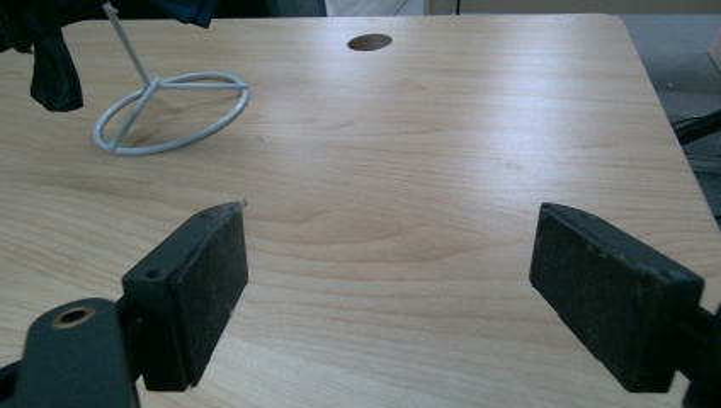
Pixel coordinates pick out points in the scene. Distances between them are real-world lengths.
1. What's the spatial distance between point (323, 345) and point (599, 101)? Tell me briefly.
Straight-line distance, point (323, 345) to point (599, 101): 264 millimeters.
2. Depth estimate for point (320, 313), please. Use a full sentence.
The distance from the camera to point (320, 313) is 173 millimeters.
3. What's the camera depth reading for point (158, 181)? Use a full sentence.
The distance from the camera to point (158, 181) is 261 millimeters.
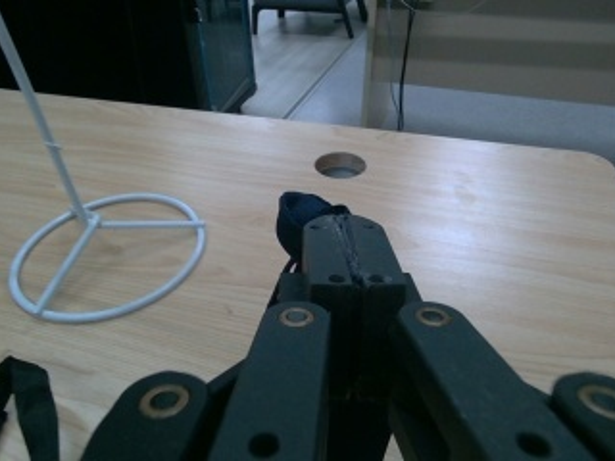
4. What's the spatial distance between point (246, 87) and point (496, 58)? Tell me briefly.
Straight-line distance, point (246, 87) to point (496, 58): 1139 millimeters.
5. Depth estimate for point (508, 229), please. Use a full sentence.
The distance from the camera to point (508, 229) is 325 millimeters.
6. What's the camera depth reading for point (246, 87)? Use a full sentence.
The distance from the camera to point (246, 87) is 2007 millimeters.
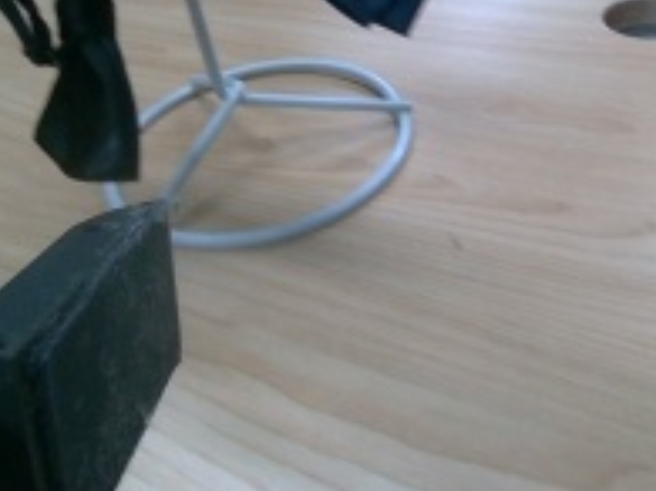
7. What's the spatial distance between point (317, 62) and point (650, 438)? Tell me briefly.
Straight-line distance, point (317, 62) to point (650, 438): 244 millimeters.
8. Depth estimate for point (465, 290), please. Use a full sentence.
The distance from the camera to point (465, 290) is 247 millimeters.
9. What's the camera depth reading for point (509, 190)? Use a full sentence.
The distance from the camera to point (509, 190) is 280 millimeters.
